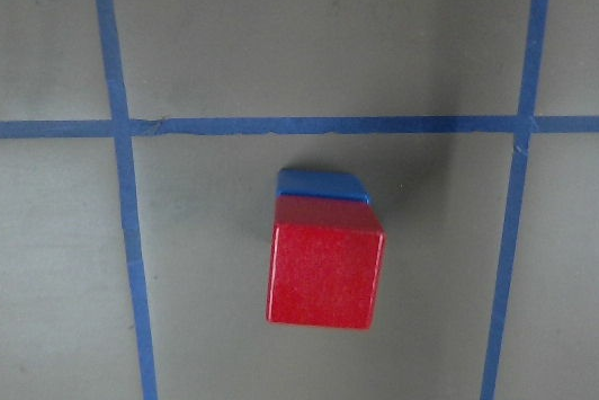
- Is the red block located at <328, 242> less than 3 cm in width? Yes or no?
= no
- How must the red block located at <328, 242> translate in the camera frame (left/right, up/down, forward/back) to arrive where the blue block located at <340, 186> is? Answer in centimetres. Use signs: + is right and down and forward.
= +0.9, -2.9, +5.7
